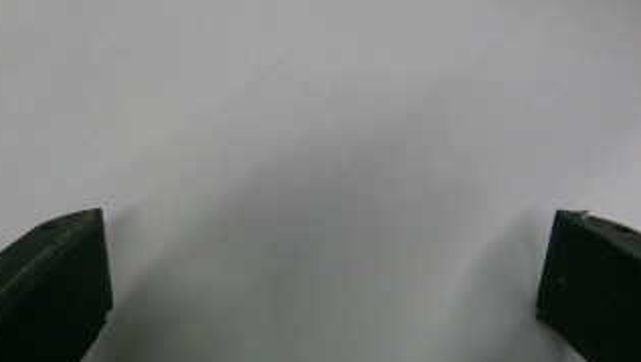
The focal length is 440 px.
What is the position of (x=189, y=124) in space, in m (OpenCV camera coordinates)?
(-0.043, -0.018, 0.140)

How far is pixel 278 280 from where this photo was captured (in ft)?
0.391

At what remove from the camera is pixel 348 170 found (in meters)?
0.135

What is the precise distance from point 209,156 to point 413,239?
0.216 feet

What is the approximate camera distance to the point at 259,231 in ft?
0.410

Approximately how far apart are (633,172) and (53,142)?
0.180 m

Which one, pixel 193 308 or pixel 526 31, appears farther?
pixel 526 31

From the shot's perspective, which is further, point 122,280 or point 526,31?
point 526,31

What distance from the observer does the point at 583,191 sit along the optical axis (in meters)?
0.137

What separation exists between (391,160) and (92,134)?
9.6 centimetres

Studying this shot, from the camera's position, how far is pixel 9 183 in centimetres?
12.8

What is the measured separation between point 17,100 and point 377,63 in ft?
0.408

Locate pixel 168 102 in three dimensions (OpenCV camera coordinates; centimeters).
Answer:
(-5.1, -2.6, 14.4)

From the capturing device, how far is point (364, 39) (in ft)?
0.526

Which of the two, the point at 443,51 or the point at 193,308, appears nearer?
the point at 193,308

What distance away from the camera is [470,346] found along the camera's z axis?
11.6cm

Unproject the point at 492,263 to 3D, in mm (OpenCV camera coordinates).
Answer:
(47, 23, 125)

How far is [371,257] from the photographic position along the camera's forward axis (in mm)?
123

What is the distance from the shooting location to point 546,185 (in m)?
0.137

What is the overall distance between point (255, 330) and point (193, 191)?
0.045 metres
